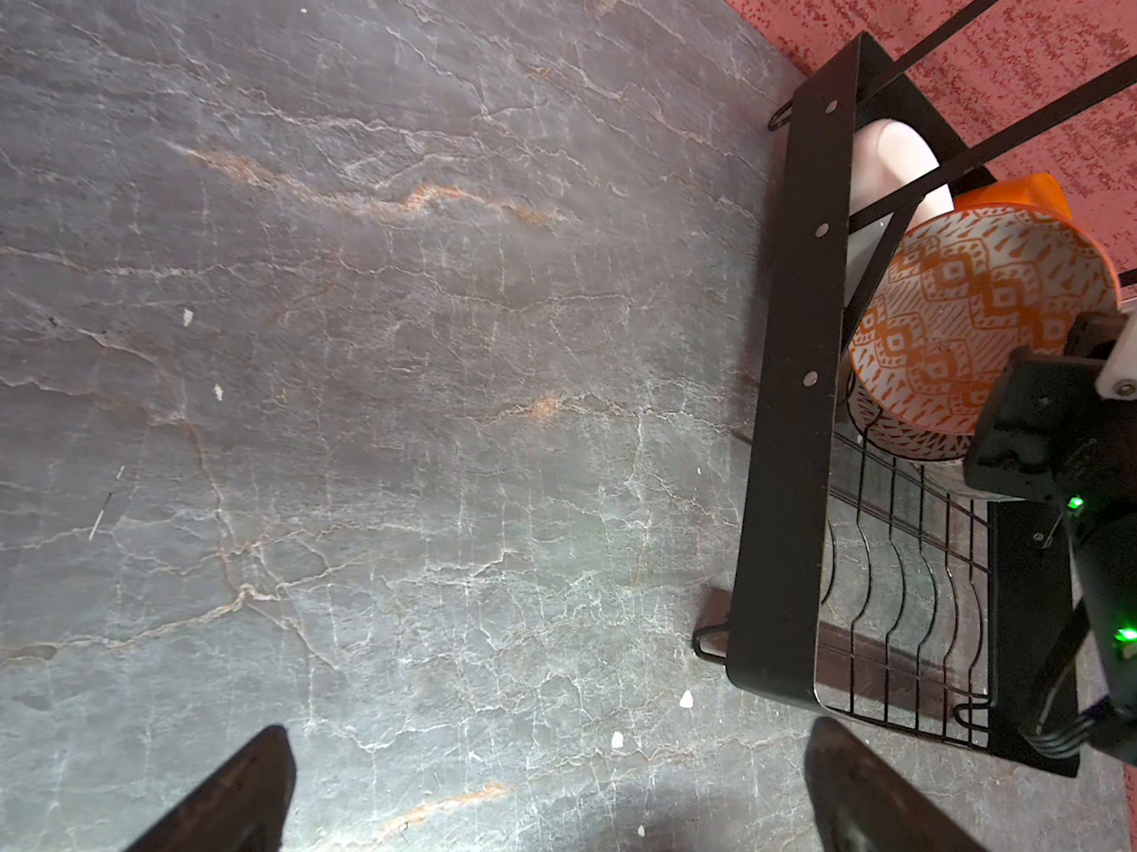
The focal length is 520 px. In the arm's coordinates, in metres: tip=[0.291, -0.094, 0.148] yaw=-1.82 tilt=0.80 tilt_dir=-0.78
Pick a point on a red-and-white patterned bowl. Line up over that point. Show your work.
Red-and-white patterned bowl: pixel (972, 317)
Going straight down, the gripper lands at: (385, 651)
Error right in the image ≈ 0.319 m
Error up in the image ≈ 0.170 m
Image right, in the arm's axes = (cos(yaw), sin(yaw)) = (cos(-1.82), sin(-1.82)) = (-0.247, -0.969)
Image up, in the arm's axes = (-sin(yaw), cos(yaw)) = (0.969, -0.247)
Move = error right × image right + error up × image up = 0.319 × (-0.247, -0.969) + 0.170 × (0.969, -0.247) = (0.086, -0.351) m
New position = tip + move = (0.291, -0.094) + (0.086, -0.351) = (0.377, -0.445) m
Length of the move = √(0.086² + (-0.351)²) = 0.361 m
Lined up already (within 0.02 m)? 0.361 ≥ 0.02, so no
